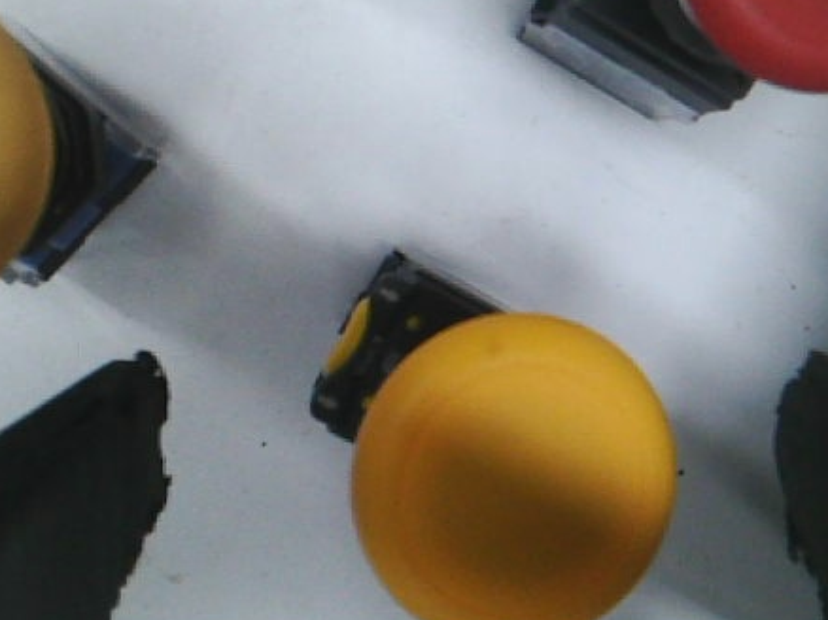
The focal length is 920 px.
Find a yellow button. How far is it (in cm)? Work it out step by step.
Position in the image: (515, 467)
Edge pixels: (354, 479), (675, 479)
Size in pixels = 675 - 354 = 321 px
Actual size ≈ 3.8 cm
Depth = focal length × actual size / size in pixels = 920 × 3.8 / 321 = 10.9 cm
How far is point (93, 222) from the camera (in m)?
0.14
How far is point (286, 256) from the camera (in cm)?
17.4
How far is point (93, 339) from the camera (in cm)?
16.8
